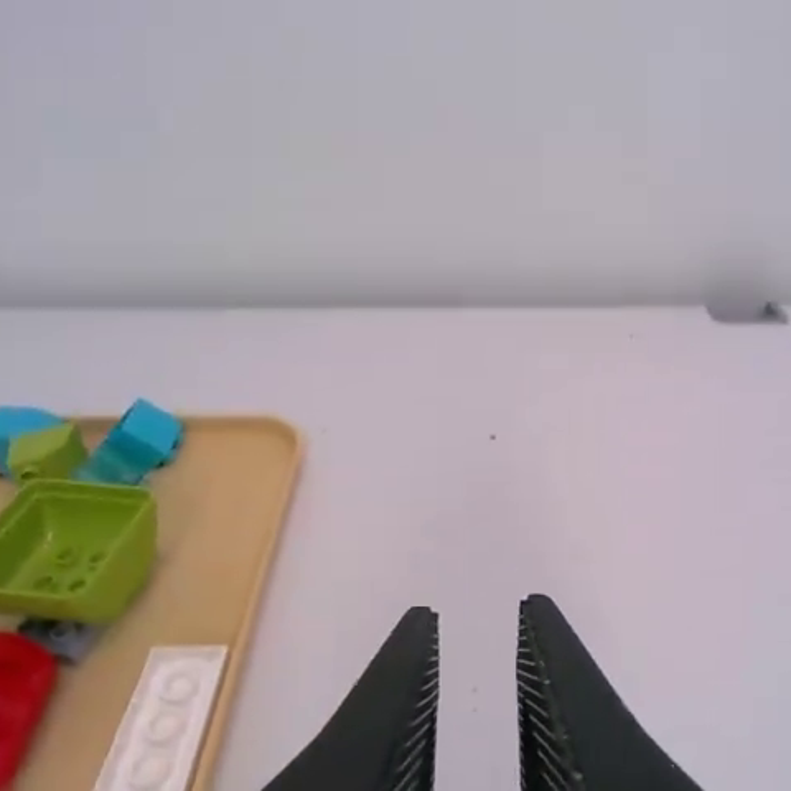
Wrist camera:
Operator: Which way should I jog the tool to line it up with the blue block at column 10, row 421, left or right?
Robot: left
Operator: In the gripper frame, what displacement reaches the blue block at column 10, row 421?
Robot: left 26.7 cm; down 9.8 cm; forward 25.2 cm
